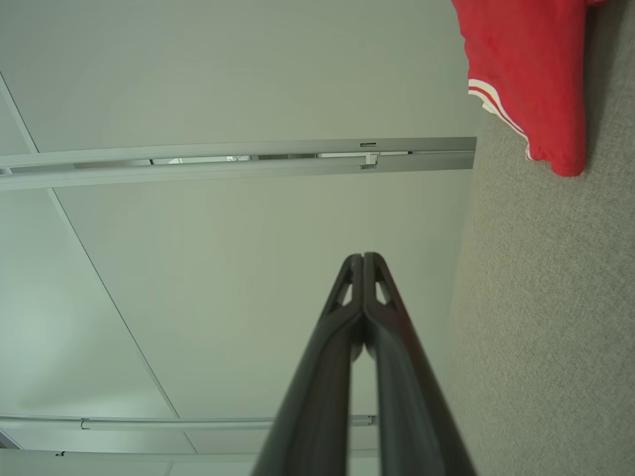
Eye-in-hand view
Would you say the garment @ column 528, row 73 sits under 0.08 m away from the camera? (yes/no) no
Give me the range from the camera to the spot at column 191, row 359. 0.653 m
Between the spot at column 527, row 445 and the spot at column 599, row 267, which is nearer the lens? the spot at column 599, row 267
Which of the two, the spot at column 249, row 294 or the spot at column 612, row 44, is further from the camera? the spot at column 249, row 294
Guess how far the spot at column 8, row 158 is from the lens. 0.485 m
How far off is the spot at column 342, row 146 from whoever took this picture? 0.442 m
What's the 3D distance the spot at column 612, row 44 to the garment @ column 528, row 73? 0.036 m
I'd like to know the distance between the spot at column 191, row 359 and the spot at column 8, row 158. 0.431 m
